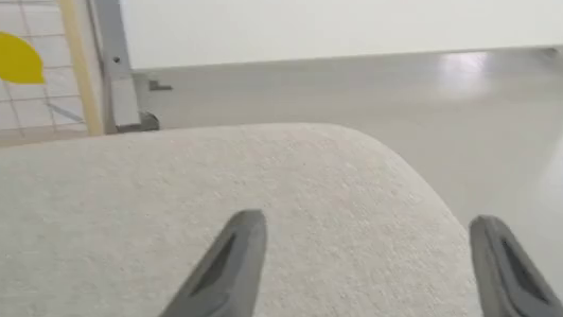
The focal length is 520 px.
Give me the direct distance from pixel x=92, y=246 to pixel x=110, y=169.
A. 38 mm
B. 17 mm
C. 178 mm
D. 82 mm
D.
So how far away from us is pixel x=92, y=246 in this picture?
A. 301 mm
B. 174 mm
A.
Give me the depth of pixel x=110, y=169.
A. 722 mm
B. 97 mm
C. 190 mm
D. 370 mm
D.
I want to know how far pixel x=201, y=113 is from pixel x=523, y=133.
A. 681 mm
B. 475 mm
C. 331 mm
A.
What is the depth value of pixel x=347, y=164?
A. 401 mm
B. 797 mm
A.
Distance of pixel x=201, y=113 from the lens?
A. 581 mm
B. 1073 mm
B.
